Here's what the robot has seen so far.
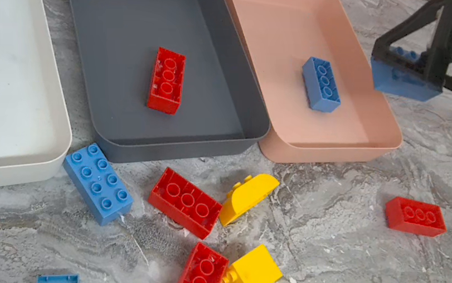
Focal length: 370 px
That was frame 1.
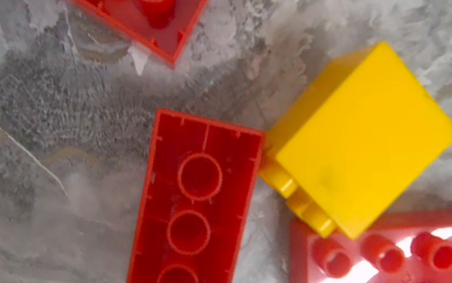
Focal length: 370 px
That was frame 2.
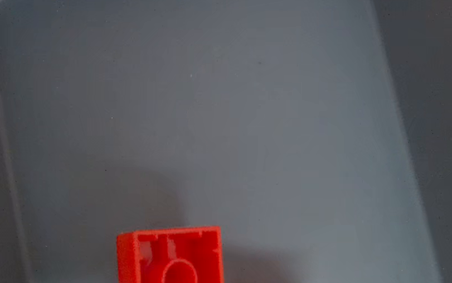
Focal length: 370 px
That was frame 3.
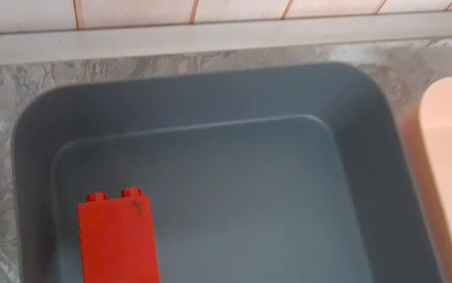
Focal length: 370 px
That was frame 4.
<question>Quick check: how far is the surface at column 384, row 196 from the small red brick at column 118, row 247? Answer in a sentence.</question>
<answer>As the crow flies, the surface at column 384, row 196 to the small red brick at column 118, row 247 is 14.2 cm.</answer>
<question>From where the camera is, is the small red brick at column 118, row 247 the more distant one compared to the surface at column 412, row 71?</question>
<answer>no</answer>
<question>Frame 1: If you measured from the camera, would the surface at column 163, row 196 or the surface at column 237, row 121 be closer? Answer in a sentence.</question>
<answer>Out of the surface at column 163, row 196 and the surface at column 237, row 121, closest to the camera is the surface at column 163, row 196.</answer>
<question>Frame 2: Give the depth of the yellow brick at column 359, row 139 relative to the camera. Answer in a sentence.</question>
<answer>The yellow brick at column 359, row 139 sits 10.4 cm from the camera.</answer>
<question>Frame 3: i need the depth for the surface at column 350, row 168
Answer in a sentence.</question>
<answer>Measured from the camera, the surface at column 350, row 168 is 16.8 cm away.</answer>
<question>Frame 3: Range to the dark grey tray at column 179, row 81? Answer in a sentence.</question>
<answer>In camera coordinates, the dark grey tray at column 179, row 81 has a depth of 16.3 cm.</answer>
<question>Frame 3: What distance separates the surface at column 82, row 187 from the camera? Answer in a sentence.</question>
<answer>From the look of it, the surface at column 82, row 187 is 14.7 cm from the camera.</answer>
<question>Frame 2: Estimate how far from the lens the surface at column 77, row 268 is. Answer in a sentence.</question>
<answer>The camera sees the surface at column 77, row 268 at a depth of 12.6 cm.</answer>
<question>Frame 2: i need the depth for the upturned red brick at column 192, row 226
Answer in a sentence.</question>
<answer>The camera sees the upturned red brick at column 192, row 226 at a depth of 11.3 cm.</answer>
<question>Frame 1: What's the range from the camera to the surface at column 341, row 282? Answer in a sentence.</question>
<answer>The photo places the surface at column 341, row 282 at a depth of 39.1 cm.</answer>
